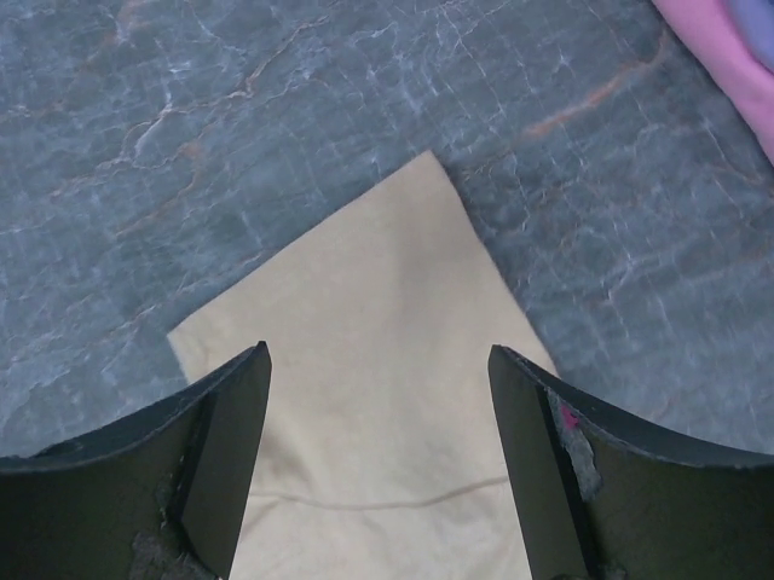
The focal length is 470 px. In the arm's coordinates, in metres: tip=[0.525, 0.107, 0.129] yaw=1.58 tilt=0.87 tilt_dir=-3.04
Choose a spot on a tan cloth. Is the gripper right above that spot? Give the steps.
Tan cloth: pixel (380, 313)
Where the gripper would land: (403, 329)
Gap right in the picture ≈ -0.012 m
Gap up in the picture ≈ 0.009 m
Picture right, in the arm's axes = (cos(yaw), sin(yaw)) = (cos(1.58), sin(1.58)) = (-0.009, 1.000)
Picture up, in the arm's axes = (-sin(yaw), cos(yaw)) = (-1.000, -0.009)
Move = gap right · picture right + gap up · picture up = -0.012 · (-0.009, 1.000) + 0.009 · (-1.000, -0.009) = (-0.009, -0.012) m
Goal = tip + move = (0.525, 0.107) + (-0.009, -0.012) = (0.516, 0.095) m
Distance to move = √((-0.009)² + (-0.012)²) = 0.015 m
Lined up (within 0.02 m)? 0.015 < 0.02, so yes
